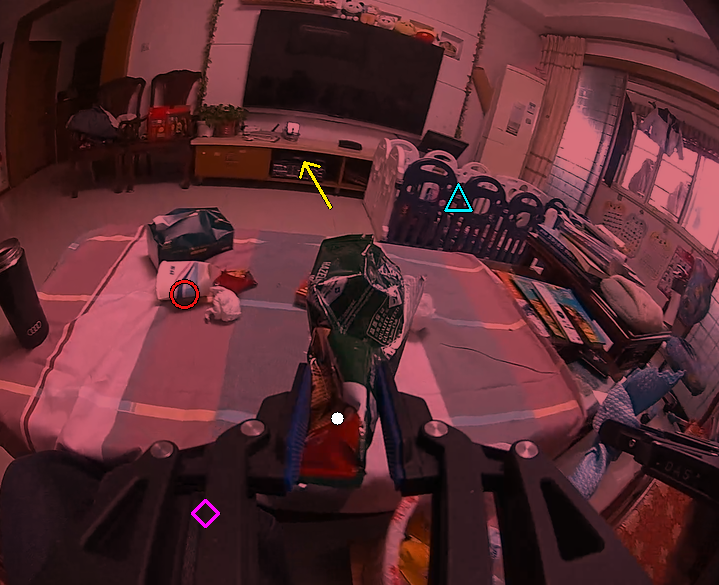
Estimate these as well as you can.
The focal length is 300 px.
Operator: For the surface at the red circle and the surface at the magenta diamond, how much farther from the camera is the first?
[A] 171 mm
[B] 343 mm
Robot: B
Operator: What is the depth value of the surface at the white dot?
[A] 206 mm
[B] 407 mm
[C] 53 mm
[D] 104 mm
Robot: D
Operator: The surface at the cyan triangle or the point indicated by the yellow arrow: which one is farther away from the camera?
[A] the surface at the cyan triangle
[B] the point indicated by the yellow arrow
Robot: B
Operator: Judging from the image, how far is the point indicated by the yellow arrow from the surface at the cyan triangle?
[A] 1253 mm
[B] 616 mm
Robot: A
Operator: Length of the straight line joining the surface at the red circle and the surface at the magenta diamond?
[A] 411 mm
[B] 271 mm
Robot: A
